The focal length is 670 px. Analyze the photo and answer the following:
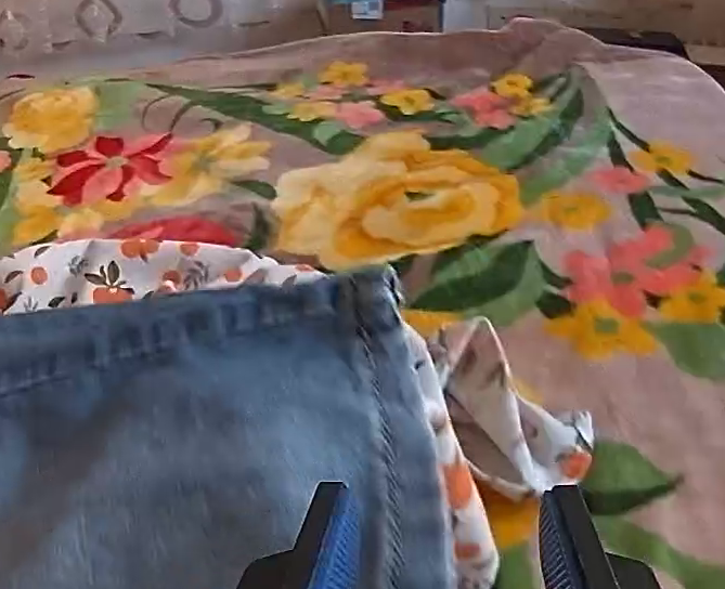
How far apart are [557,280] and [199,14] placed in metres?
1.518

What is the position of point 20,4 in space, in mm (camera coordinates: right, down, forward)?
(-1080, -897, 1742)

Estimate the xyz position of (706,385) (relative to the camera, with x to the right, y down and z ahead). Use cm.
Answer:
(29.8, 7.8, 52.5)

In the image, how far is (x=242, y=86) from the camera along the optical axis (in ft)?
3.543

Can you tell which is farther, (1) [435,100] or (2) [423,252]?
(1) [435,100]

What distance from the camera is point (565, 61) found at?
1.043m

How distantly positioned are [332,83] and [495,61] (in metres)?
0.273

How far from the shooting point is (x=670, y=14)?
1.606 metres

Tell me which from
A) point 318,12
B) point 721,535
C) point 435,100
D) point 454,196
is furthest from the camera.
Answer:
point 318,12

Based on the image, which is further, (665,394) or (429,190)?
(429,190)

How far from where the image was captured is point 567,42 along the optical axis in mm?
1075

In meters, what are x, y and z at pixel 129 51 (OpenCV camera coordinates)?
(-0.715, -0.731, 1.845)

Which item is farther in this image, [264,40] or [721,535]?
[264,40]

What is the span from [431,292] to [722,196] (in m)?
0.409

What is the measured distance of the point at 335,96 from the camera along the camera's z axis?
1006 mm

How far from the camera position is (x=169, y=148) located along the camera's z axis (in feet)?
3.114

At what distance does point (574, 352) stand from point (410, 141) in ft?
1.388

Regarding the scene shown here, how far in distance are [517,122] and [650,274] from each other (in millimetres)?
351

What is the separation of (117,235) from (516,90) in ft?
2.026

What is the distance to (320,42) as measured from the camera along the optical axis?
3.754 feet

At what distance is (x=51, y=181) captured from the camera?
0.918 metres

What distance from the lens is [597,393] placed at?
53.3 cm

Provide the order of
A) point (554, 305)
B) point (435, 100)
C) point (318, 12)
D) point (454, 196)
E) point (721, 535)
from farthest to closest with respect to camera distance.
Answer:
point (318, 12), point (435, 100), point (454, 196), point (554, 305), point (721, 535)
